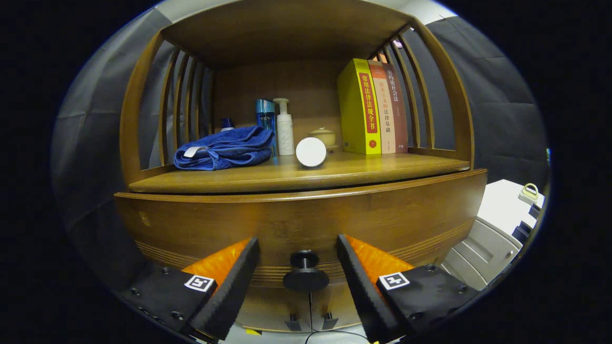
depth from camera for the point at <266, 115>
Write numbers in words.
Nineteen inches
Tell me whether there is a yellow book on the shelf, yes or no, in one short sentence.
Yes, a thick yellow book stands on the shelf.
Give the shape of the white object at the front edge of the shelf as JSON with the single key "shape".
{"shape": "round"}
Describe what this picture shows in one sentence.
A two-fingered gripper with orange pads faces a wooden cabinet whose shelf holds folded blue cloth, bottles, a round white object and some thick books.
